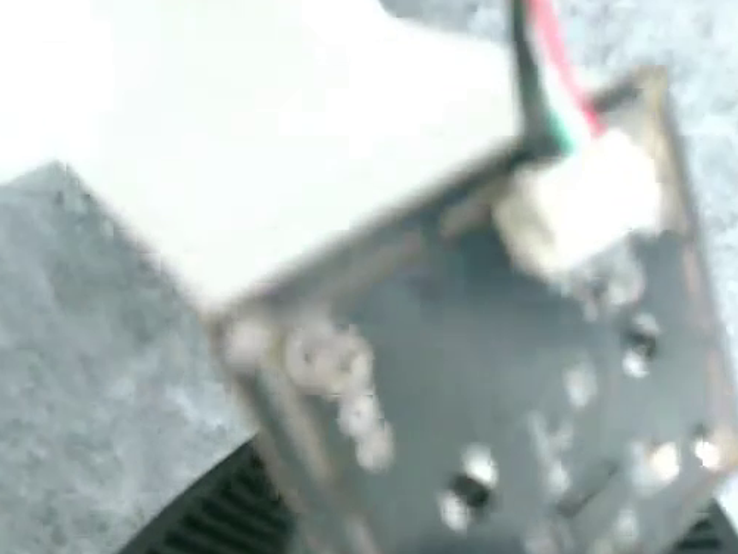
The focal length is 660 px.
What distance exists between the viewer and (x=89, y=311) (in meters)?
0.154

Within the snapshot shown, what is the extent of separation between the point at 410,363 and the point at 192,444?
101 millimetres

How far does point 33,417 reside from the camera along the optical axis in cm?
15.2

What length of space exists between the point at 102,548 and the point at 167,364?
42 millimetres

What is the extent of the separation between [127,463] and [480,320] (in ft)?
0.368

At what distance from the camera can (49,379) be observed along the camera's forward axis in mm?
152

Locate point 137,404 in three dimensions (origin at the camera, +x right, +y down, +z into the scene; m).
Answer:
(-0.051, 0.028, 0.153)

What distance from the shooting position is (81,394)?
15.2cm

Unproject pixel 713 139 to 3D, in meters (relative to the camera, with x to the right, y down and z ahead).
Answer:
(0.085, -0.034, 0.160)

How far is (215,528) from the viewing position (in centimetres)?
9.1

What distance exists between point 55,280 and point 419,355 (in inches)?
4.55

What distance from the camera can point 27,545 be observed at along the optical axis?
150 mm

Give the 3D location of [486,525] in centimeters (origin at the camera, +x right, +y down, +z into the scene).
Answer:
(1.3, 2.7, 7.1)

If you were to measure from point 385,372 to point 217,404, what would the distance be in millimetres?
97

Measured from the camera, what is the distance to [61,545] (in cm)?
15.0

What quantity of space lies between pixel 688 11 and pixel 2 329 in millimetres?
179

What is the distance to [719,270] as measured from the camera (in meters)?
0.157

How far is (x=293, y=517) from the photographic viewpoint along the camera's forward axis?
0.097m
